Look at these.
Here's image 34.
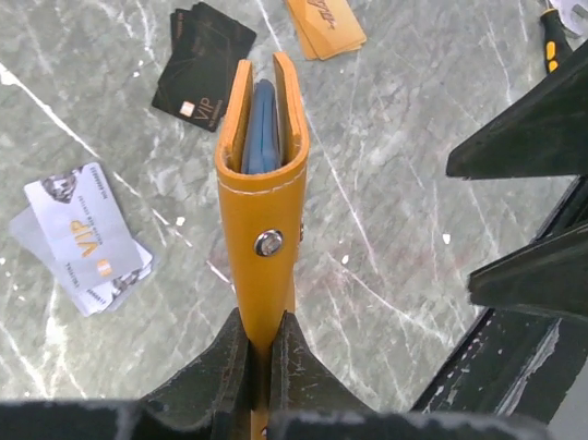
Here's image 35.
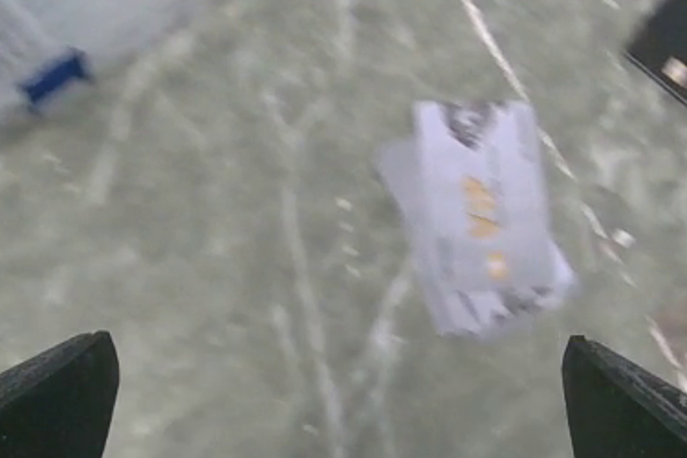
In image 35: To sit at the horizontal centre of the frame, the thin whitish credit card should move left.
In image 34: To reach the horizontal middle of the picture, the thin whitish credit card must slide right.
